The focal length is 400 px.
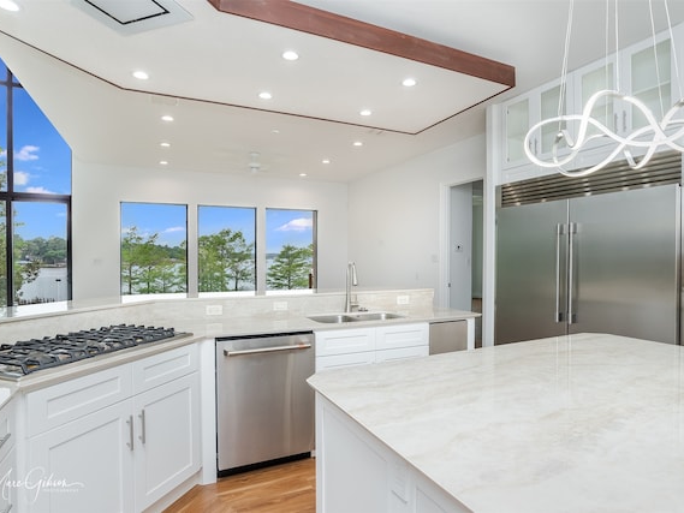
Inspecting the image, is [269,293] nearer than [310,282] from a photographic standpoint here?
Yes

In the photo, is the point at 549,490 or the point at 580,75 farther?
the point at 580,75

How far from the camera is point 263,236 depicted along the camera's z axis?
7290 millimetres

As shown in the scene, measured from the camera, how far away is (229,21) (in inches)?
79.6

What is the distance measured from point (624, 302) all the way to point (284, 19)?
262 centimetres

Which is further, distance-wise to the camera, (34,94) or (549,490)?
(34,94)

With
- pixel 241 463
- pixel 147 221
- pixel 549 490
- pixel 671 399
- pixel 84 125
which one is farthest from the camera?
pixel 147 221

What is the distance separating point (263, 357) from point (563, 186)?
250 cm

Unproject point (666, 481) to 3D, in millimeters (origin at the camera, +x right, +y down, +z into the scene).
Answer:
(584, 405, 710)

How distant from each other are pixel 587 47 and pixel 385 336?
2333 millimetres

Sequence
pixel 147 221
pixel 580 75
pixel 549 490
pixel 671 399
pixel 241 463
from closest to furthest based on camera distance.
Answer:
pixel 549 490 < pixel 671 399 < pixel 241 463 < pixel 580 75 < pixel 147 221

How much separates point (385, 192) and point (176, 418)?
16.7 feet

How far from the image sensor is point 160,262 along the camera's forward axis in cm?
673

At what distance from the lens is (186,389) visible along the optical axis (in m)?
2.13

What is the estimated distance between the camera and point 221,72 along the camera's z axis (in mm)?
2613

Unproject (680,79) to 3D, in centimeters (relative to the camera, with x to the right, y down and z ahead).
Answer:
(199, -104, 232)

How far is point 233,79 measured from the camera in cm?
271

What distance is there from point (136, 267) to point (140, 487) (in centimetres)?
545

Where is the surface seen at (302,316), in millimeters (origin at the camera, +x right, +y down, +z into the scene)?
(-296, 450, 2989)

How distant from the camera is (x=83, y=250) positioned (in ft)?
20.1

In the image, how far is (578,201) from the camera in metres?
2.80

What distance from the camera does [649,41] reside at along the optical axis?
2.48 meters

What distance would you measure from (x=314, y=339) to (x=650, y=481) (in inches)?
76.5
